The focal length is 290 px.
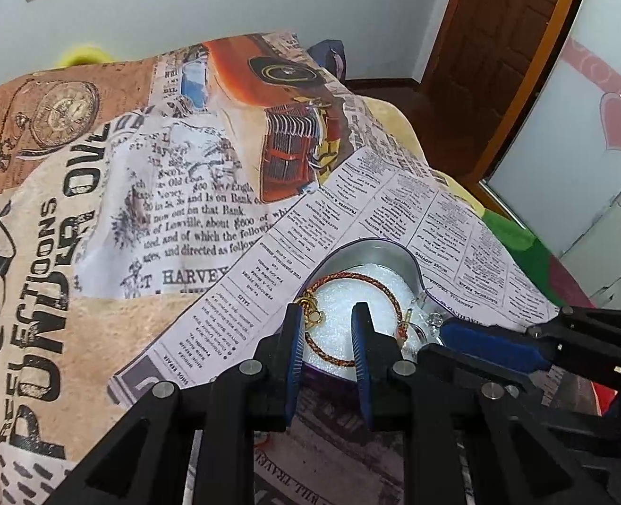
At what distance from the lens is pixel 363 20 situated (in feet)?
4.059

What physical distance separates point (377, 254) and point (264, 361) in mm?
117

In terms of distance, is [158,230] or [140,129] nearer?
[158,230]

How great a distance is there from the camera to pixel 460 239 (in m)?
0.226

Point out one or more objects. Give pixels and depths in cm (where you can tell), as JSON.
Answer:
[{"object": "bedspread", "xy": [140, 200], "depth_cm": 19.7}, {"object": "wooden door", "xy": [509, 30], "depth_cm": 98.6}, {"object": "braided red-gold bracelet", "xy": [379, 287]}, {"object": "small gold earring", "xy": [311, 313], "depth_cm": 16.1}, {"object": "heart-shaped metal tin", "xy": [407, 261], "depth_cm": 17.5}]

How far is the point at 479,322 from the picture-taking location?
17.6 centimetres

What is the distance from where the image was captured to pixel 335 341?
0.152m

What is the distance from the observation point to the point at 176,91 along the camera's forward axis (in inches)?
17.55

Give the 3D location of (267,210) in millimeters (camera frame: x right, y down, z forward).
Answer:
(-35, -34, 232)

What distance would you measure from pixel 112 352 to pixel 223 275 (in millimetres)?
95

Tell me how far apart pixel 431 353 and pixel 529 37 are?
72.69 inches

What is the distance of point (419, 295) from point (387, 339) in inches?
3.22

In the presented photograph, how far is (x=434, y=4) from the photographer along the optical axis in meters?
1.272

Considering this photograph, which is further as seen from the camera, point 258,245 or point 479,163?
point 479,163

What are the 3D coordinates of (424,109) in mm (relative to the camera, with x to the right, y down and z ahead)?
(774, -978, 1705)

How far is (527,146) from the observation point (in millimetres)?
841

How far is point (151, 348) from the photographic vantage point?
15.5 cm

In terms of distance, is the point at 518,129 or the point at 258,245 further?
the point at 518,129
